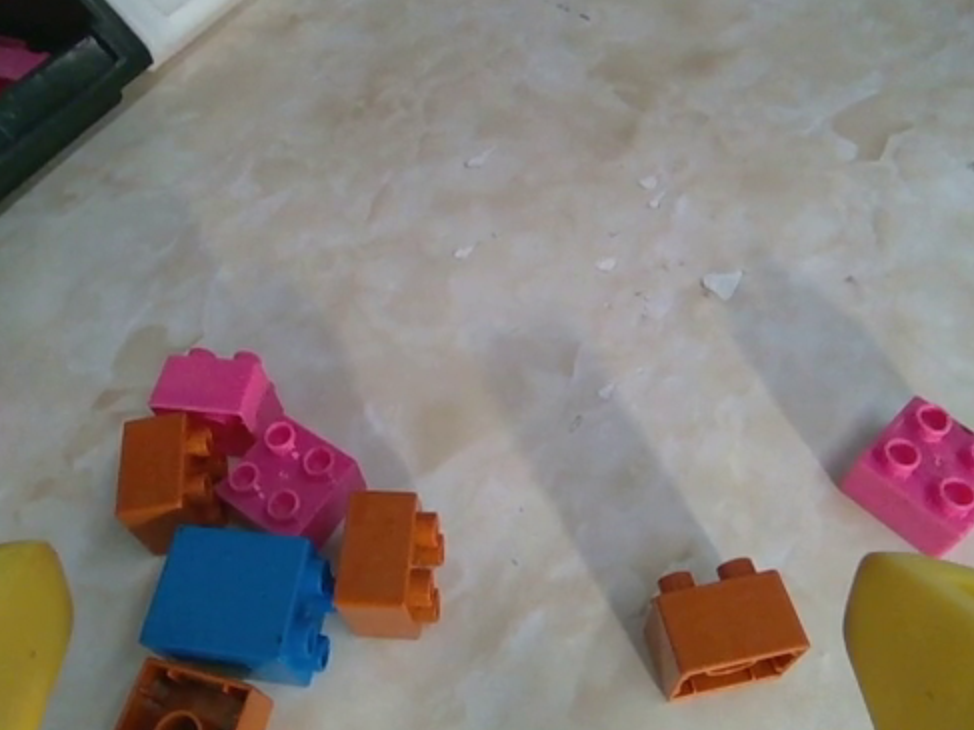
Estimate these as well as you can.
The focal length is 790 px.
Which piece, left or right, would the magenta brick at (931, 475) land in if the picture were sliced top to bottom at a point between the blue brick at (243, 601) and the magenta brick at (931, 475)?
right
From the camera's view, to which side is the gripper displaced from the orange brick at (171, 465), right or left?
right
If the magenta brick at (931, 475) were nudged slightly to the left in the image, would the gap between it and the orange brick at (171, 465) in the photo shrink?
yes
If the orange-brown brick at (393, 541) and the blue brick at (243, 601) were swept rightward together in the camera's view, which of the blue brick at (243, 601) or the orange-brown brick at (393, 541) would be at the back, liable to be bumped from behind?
the blue brick
